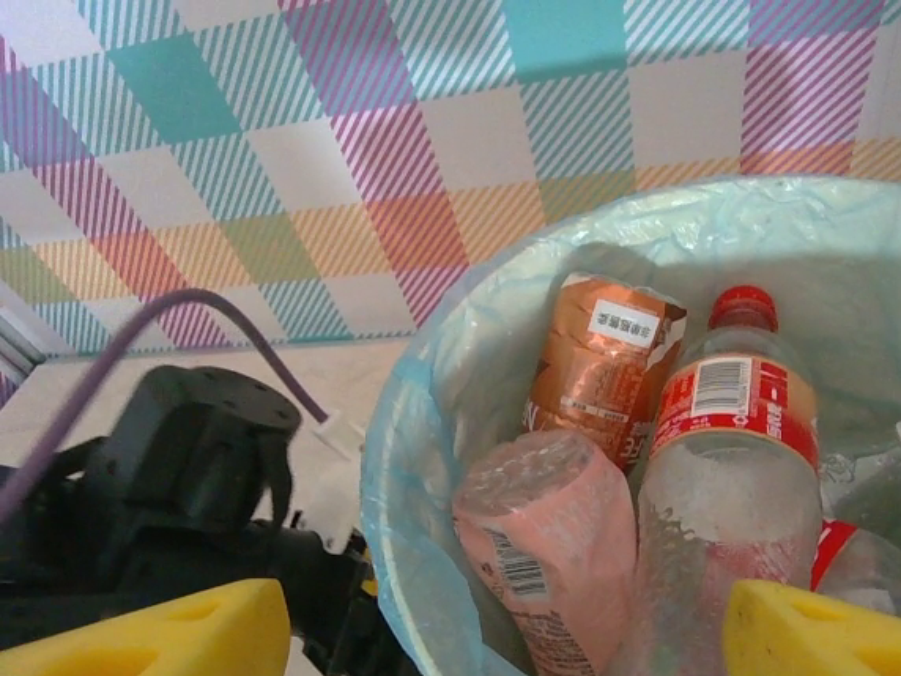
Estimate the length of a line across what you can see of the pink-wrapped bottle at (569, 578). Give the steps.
True size ≈ 5.2 cm
Endpoints: (511, 612), (633, 541)
Size in the image = √((633 − 511)² + (612 − 541)²) = 141 px
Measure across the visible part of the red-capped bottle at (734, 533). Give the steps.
True size ≈ 5.8 cm
Endpoints: (640, 513), (815, 550)
Size in the image = √((815 − 640)² + (550 − 513)²) = 179 px
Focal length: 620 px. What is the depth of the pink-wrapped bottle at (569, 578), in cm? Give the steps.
Depth = focal length × true size / size in the image = 620 × 5.2 / 141 = 22.9 cm
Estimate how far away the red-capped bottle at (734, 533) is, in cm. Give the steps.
Depth = focal length × true size / size in the image = 620 × 5.8 / 179 = 20.1 cm
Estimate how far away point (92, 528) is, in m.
0.241
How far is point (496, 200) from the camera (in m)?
0.588
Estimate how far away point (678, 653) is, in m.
0.173
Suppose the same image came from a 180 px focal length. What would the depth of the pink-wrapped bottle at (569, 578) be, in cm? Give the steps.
Depth = focal length × true size / size in the image = 180 × 5.2 / 141 = 6.6 cm
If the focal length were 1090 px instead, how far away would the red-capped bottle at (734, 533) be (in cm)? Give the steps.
Depth = focal length × true size / size in the image = 1090 × 5.8 / 179 = 35.3 cm
